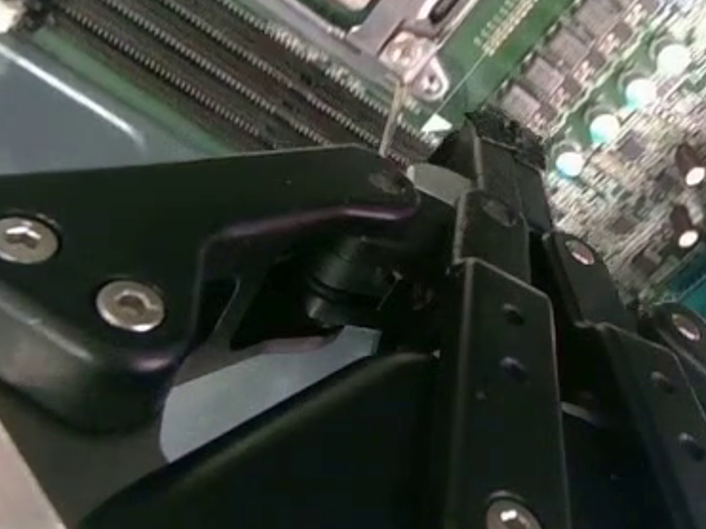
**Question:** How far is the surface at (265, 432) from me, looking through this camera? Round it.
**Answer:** 0.07 m.

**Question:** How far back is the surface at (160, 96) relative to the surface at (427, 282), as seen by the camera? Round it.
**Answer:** 0.12 m.

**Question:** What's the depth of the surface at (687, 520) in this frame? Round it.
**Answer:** 0.07 m.

